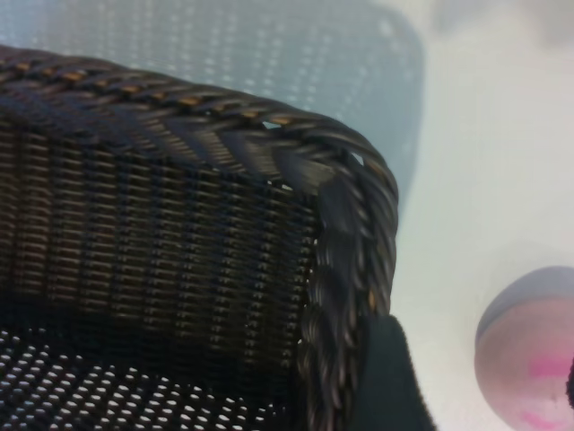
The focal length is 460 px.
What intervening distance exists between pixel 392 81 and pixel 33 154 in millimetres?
177

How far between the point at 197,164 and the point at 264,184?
32 millimetres

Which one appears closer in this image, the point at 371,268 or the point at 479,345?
the point at 371,268

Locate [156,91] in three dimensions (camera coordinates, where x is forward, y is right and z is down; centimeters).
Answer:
(15.2, -4.4, -3.8)

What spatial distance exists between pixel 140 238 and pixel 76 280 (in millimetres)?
43

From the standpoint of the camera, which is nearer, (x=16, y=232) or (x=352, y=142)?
(x=352, y=142)

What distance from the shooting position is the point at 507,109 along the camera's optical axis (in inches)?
7.59

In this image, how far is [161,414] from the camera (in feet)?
0.74

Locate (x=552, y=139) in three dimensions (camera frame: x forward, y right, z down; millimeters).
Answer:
(191, 108, -27)

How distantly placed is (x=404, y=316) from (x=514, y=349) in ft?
0.16

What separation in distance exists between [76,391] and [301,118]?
0.595 ft

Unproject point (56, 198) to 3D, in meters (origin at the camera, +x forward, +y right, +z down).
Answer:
(0.233, -0.117, -0.003)

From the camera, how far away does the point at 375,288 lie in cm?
15.6

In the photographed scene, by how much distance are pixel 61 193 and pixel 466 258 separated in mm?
197

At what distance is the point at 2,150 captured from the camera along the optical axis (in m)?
0.23

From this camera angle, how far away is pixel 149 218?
0.23 meters

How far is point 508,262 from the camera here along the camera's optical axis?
0.668 feet

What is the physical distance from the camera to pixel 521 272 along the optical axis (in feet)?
0.67

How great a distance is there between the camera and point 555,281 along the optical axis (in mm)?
202

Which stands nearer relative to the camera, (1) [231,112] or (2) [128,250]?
(1) [231,112]

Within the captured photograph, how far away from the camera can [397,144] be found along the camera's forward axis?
0.20 m
